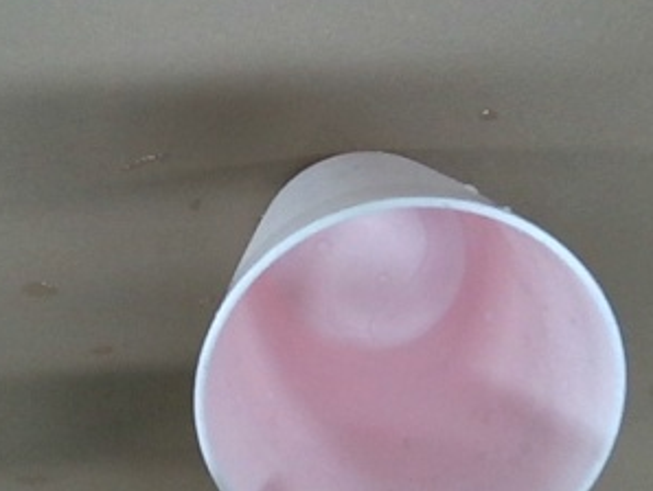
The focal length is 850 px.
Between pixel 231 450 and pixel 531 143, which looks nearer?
pixel 231 450

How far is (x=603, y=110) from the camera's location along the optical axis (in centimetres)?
22.5

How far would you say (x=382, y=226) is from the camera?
23.0cm

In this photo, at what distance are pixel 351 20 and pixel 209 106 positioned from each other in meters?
0.042

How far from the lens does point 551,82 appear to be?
0.221 meters

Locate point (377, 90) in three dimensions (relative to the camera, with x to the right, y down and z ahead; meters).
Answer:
(0.013, -0.040, 0.218)

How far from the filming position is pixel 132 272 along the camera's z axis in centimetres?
22.9

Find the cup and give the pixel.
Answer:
[410,393]

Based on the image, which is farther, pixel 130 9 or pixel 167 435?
pixel 167 435

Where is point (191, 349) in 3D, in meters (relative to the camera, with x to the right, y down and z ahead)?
(-0.038, 0.029, 0.238)

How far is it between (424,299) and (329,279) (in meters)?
0.027

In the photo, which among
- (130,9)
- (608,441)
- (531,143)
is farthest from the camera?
(531,143)

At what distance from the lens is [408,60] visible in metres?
0.216

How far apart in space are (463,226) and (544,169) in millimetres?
26

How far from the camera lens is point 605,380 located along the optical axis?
0.535 feet

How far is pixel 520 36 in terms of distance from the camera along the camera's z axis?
21.7cm

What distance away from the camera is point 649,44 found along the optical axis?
220mm

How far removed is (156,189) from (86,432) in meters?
0.077
